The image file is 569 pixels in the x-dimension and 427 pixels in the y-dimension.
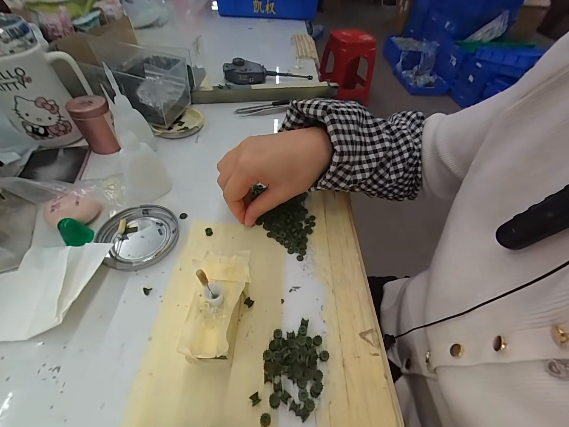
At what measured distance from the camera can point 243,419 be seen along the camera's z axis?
0.18m

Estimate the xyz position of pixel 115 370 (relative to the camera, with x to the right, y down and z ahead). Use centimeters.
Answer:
(-13.1, 12.1, 19.3)

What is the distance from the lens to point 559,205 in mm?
160

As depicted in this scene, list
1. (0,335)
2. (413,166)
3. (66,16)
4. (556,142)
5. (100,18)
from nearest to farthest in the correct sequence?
(556,142), (0,335), (413,166), (66,16), (100,18)

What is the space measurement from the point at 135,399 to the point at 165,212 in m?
0.17

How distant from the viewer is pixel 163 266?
248mm

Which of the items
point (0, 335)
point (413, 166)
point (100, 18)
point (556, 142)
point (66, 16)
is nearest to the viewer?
point (556, 142)

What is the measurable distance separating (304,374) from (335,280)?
0.09 metres

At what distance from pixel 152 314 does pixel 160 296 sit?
1.7 cm

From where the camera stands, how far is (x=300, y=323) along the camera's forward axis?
0.22 metres

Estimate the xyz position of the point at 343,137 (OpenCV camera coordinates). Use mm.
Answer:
(53, -69, 224)

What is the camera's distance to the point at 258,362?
0.20m

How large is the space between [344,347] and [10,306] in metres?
0.29

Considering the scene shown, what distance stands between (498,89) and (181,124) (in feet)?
7.75

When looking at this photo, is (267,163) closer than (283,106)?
Yes

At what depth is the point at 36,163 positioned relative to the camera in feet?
1.06

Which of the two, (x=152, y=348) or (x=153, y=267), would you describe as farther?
(x=153, y=267)

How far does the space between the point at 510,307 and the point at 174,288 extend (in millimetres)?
267

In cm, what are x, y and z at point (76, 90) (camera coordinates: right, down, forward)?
(-29.0, -17.1, 34.8)

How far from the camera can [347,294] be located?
24.2 cm

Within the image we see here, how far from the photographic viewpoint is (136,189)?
0.28 metres

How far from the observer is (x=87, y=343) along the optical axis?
0.668 ft

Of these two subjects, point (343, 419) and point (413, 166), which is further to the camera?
point (413, 166)
